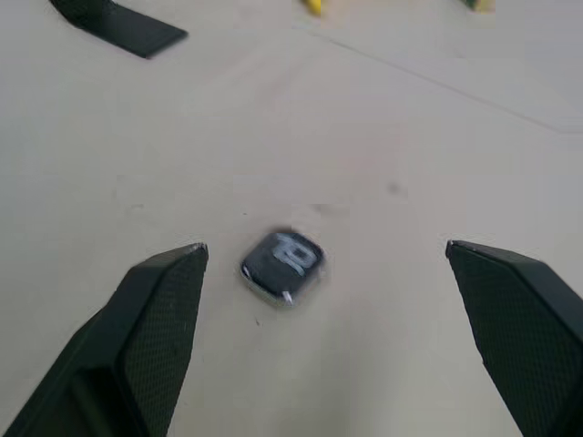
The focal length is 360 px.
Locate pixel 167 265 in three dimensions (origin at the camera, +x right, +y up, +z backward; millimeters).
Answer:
(-26, -10, -76)

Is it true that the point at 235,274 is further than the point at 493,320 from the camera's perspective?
Yes

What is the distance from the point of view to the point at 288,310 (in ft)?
0.53

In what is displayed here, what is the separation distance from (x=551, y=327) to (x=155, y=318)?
7.1 centimetres

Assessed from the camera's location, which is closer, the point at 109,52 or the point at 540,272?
the point at 540,272

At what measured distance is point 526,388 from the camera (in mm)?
68

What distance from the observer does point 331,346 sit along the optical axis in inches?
5.70

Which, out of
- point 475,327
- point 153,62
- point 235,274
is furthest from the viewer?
point 153,62

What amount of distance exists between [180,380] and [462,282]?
0.07 metres

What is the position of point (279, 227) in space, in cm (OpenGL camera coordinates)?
(-0.6, -0.6, -19.0)

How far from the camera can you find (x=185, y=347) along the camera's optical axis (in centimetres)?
8.1

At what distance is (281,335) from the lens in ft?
0.49

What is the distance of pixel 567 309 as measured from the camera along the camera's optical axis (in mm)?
62

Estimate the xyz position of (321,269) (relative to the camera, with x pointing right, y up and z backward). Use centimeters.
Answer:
(1.4, -2.6, -17.2)

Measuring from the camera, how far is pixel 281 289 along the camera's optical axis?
161 mm

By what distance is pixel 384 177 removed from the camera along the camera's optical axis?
0.22 metres

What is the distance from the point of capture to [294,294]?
0.16 meters

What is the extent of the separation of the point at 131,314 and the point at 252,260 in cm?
10.9

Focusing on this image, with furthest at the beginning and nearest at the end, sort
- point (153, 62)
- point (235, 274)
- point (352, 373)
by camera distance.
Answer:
1. point (153, 62)
2. point (235, 274)
3. point (352, 373)

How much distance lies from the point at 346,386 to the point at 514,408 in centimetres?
6.1

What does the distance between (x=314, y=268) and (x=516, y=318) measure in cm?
10.2

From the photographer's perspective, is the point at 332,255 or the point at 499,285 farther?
the point at 332,255
